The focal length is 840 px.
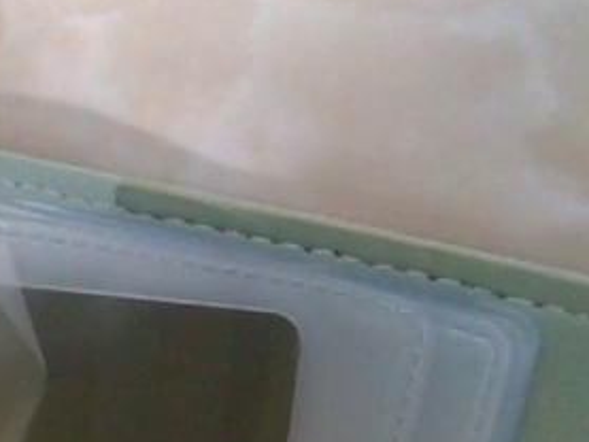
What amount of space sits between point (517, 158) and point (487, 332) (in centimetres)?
1.6

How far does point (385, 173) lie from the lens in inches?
3.26

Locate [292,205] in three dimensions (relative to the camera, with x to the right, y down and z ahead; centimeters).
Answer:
(0.0, -0.1, 8.5)

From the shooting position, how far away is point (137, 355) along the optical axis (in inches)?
3.24

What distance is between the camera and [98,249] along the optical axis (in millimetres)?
85

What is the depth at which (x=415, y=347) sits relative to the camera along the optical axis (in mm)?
78

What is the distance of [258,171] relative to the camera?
86 mm

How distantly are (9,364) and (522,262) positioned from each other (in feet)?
0.169

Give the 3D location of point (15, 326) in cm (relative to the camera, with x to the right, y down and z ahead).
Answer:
(-2.9, 1.1, 8.4)

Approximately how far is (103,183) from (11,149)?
0.012m

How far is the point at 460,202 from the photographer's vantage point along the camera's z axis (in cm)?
8.1

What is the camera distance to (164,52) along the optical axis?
0.087 metres

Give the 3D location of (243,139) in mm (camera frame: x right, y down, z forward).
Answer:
(-5, -8, 86)

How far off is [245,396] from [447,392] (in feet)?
0.062

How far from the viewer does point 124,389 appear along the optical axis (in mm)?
83

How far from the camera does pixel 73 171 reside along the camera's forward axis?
3.56 inches

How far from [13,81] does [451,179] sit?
0.156 feet
